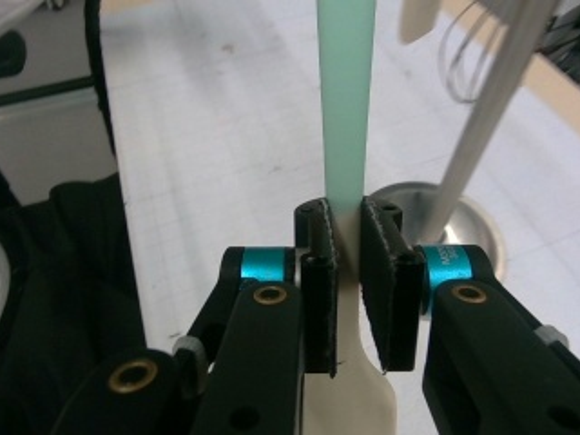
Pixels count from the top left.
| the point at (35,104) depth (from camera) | 148.0 cm |
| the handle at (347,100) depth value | 8.5 cm |
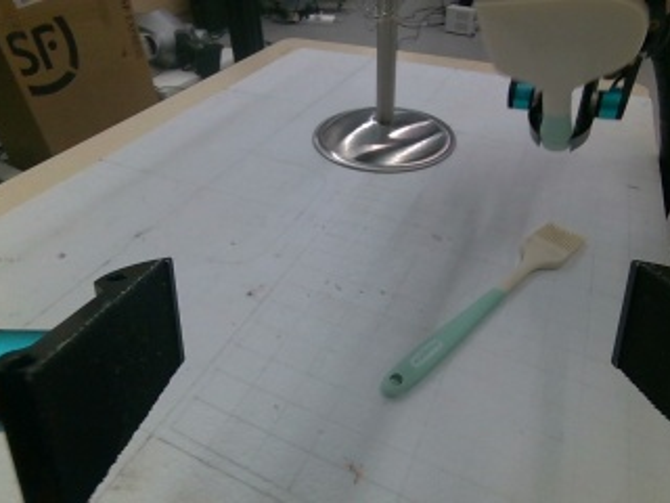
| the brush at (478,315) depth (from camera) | 28.2 cm |
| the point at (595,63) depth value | 20.7 cm |
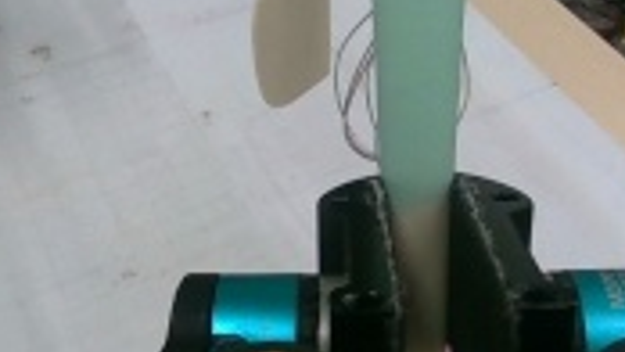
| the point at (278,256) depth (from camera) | 48.7 cm |
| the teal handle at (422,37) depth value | 9.0 cm |
